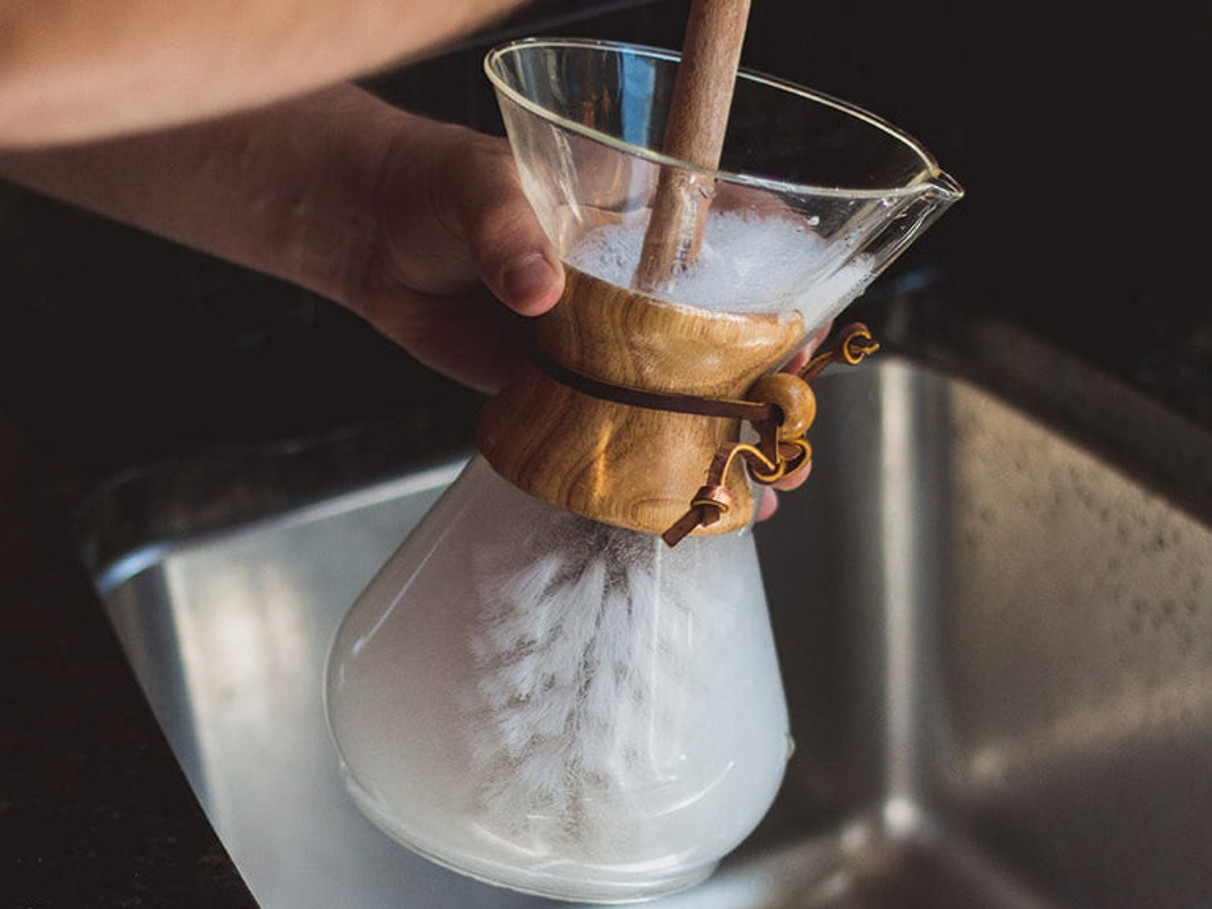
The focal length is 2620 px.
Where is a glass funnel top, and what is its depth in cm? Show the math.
Pixel: (758, 198)
Opposite edges: (502, 117), (916, 237)
Size in pixels = √((916 − 502)² + (237 − 117)²) = 431 px
Real size ≈ 11.2 cm
Distance = focal length × real size / size in pixels = 2620 × 11.2 / 431 = 68.1 cm
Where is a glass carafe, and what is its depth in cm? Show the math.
Pixel: (592, 478)
Opposite edges: (501, 881), (747, 78)
Size in pixels = √((747 − 501)² + (881 − 78)²) = 840 px
Real size ≈ 22.2 cm
Distance = focal length × real size / size in pixels = 2620 × 22.2 / 840 = 69.2 cm
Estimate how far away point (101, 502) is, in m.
0.99
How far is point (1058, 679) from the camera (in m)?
1.00
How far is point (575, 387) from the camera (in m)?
0.68
